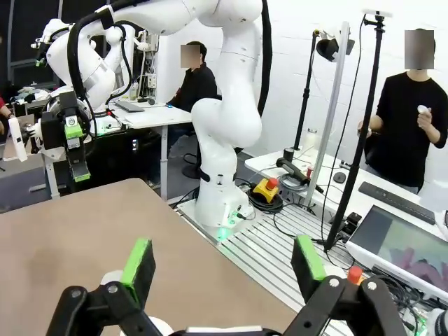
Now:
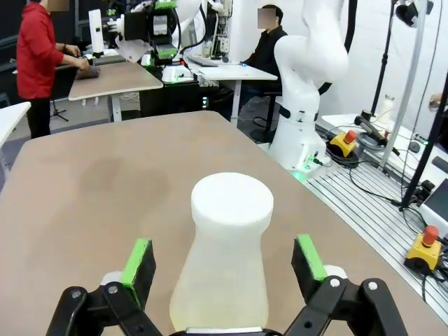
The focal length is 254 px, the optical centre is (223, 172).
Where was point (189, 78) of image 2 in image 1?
[116, 128]
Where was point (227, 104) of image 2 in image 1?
[156, 147]
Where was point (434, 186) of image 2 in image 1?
[361, 217]
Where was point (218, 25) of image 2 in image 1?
[144, 61]
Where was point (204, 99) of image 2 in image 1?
[134, 141]
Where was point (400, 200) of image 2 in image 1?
[326, 239]
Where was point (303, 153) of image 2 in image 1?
[226, 211]
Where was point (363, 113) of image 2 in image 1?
[285, 152]
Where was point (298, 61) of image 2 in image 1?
[213, 128]
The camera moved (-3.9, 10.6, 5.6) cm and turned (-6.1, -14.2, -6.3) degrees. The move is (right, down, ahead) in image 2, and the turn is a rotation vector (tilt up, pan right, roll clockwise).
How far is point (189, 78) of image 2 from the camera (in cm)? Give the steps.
Match in image 1: (116, 128)
Lens distortion: too large to triangulate
Estimated depth ≈ 162.8 cm
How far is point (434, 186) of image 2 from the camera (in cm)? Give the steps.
Match in image 1: (361, 217)
Lens distortion: too large to triangulate
Estimated depth ≈ 65.7 cm
